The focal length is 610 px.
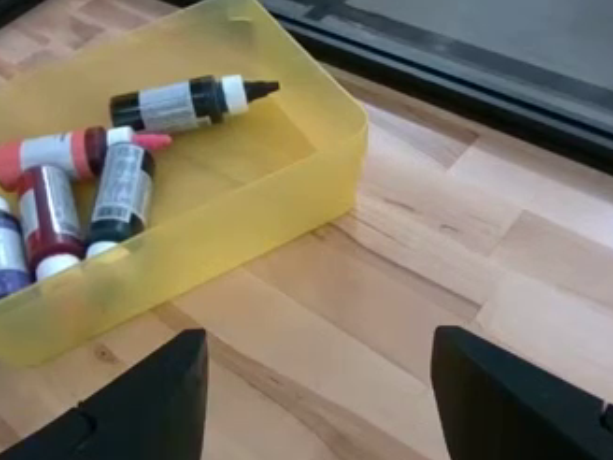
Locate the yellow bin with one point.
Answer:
(298, 150)

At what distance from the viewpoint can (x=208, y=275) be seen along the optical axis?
0.364 m

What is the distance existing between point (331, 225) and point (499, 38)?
193.2cm

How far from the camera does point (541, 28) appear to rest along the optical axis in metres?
2.102

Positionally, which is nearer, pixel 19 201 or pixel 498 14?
pixel 19 201

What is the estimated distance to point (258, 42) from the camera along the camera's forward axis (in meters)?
0.447

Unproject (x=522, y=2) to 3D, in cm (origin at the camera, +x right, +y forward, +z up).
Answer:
(75.5, 220.6, 79.6)

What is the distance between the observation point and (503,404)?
0.268ft

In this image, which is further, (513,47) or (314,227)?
(513,47)

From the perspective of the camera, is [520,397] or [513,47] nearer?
[520,397]

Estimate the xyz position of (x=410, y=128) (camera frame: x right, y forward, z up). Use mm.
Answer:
(72, 434, 71)

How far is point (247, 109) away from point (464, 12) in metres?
1.991

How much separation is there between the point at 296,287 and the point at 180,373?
0.276 metres

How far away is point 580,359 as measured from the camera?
312 mm

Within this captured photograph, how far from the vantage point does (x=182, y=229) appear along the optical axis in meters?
0.319

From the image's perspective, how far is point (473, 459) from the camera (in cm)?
9.0

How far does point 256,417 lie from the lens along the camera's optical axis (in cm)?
30.8

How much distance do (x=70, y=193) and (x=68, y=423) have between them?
355 mm
